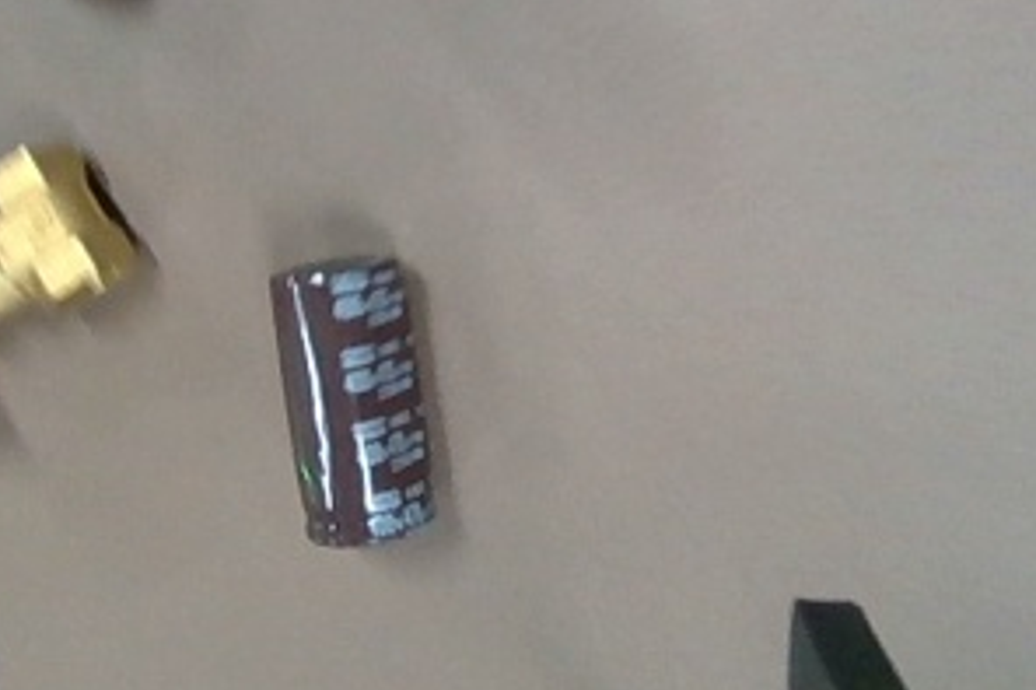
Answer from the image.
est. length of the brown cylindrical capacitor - 6.3 cm.
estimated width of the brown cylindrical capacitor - 3.3 cm.
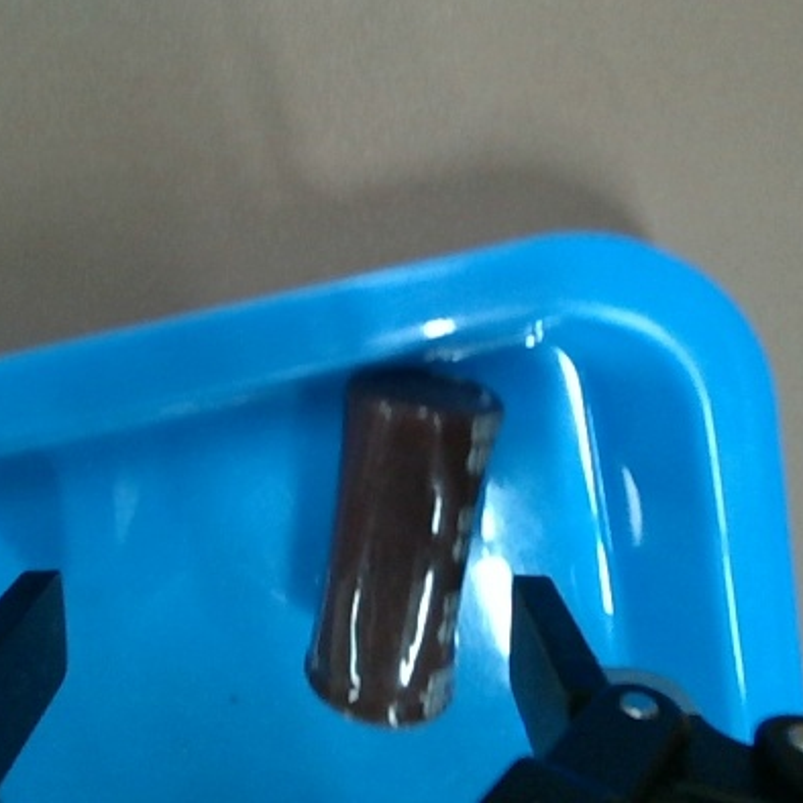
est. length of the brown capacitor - 6.5 cm.
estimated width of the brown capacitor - 2.4 cm.
